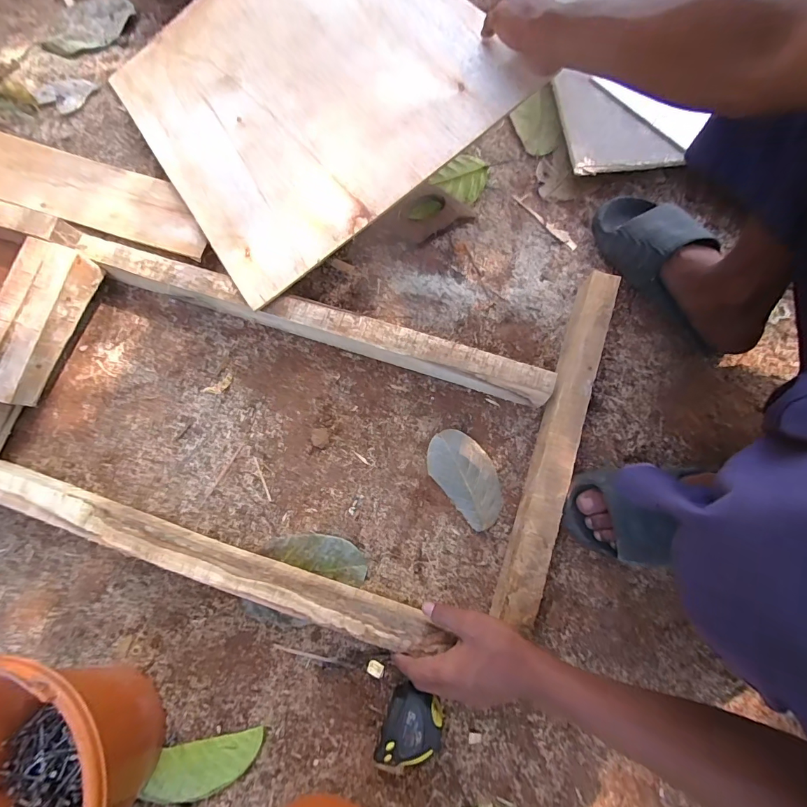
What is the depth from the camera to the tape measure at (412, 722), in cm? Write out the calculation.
Edge pixels: (409, 681), (382, 770)
True span across the line of sight: about 10.7 cm
Span in the image = sqrt((409 - 382)^2 + (770 - 681)^2) = 93 px
Focal length: about 410 px
Depth = focal length * true span / span in the image = 410 * 10.7 / 93 = 47.2 cm
